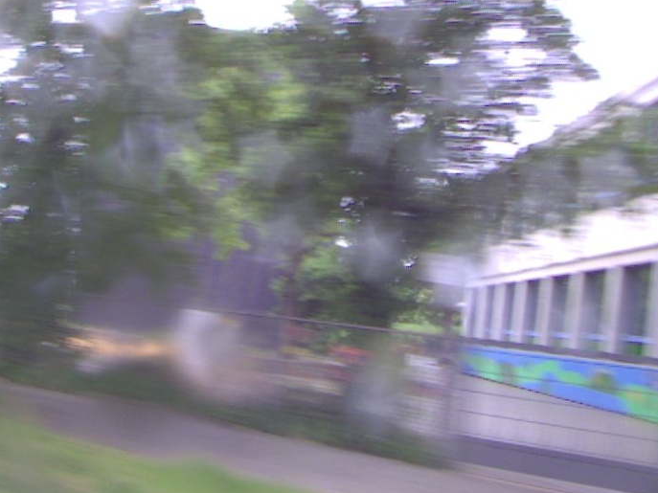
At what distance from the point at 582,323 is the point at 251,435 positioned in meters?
17.6

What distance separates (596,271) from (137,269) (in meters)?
15.1

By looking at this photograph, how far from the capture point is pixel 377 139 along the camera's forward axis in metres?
12.2

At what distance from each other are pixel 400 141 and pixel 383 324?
2.31 metres

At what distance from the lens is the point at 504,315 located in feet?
112

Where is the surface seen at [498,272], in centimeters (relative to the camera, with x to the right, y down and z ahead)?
(623, 95, 3486)

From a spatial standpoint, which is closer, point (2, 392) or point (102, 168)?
point (2, 392)

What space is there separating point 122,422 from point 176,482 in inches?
122

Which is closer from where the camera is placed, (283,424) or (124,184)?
(283,424)

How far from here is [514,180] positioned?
11.4 m

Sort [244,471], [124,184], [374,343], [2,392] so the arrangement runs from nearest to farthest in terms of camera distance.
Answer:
1. [244,471]
2. [374,343]
3. [2,392]
4. [124,184]

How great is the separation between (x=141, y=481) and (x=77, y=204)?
5.81 m

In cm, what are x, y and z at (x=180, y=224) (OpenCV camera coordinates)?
(-230, -31, 1471)

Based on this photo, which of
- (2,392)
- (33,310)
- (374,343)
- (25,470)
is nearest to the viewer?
(25,470)

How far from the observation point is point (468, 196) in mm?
9787

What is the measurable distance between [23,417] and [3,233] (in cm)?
420

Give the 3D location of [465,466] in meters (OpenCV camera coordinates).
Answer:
(1.48, 2.28, 10.01)

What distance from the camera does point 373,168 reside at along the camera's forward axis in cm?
1012

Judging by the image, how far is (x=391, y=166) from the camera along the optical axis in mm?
10046

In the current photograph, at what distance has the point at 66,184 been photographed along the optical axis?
12.3m

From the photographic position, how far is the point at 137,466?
7460mm

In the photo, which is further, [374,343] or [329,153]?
[329,153]

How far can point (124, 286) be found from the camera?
13448 millimetres
